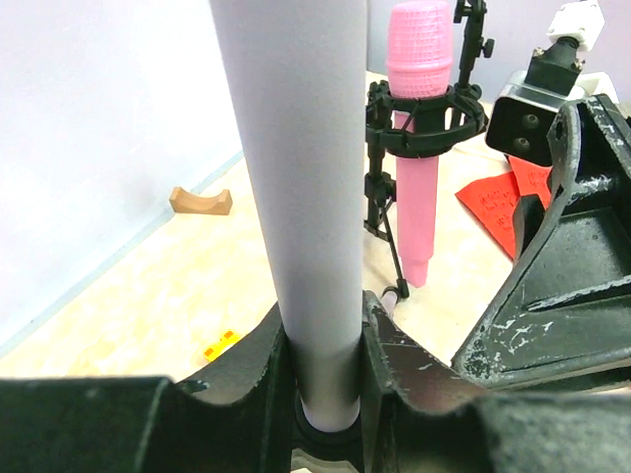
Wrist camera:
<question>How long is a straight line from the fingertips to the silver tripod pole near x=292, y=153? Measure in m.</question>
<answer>0.09 meters.</answer>
